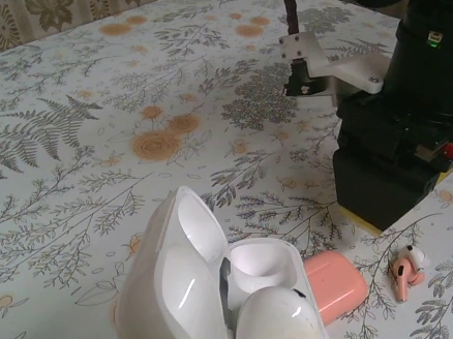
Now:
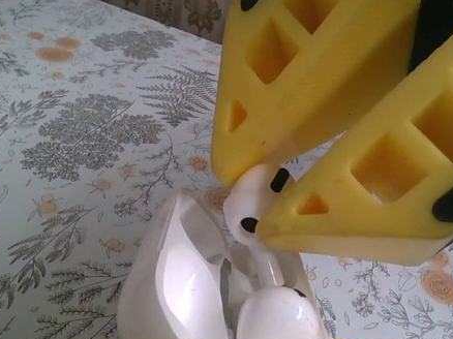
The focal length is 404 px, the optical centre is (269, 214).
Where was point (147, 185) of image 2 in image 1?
[317, 139]
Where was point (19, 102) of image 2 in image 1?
[221, 69]
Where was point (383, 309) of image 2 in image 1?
out of view
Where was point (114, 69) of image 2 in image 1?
hidden
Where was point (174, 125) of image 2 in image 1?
hidden
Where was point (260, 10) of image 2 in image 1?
out of view
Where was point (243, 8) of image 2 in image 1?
moved
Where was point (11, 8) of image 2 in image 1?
out of view
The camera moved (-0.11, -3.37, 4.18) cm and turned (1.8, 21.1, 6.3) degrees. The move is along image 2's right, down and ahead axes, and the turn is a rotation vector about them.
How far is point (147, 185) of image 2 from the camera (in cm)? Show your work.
Same point in image 1: (317, 139)
Lens distortion: small
Without the rotation = (317, 139) rotated by (-1.8, -21.1, -6.3) degrees = (158, 154)
Disparity in y = 154 - 185 = -31 px
Pixels from centre = 154 - 214 = -60 px
Depth = (focal length * move down - pixels from centre * move ahead) / disparity = (404 * (-3.37) - (-60) * 4.18) / (-31) = (-1361.48 - (-250.8)) / (-31) = -1110.68 / (-31) = 35.8 cm
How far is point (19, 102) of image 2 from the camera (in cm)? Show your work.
Same point in image 1: (221, 69)
Lens distortion: small
Without the rotation = (221, 69) rotated by (-1.8, -21.1, -6.3) degrees = (39, 81)
Disparity in y = 81 - 102 = -21 px
Pixels from centre = 81 - 214 = -133 px
Depth = (focal length * move down - pixels from centre * move ahead) / disparity = (404 * (-3.37) - (-133) * 4.18) / (-21) = (-1361.48 - (-555.94)) / (-21) = -805.54 / (-21) = 38.4 cm
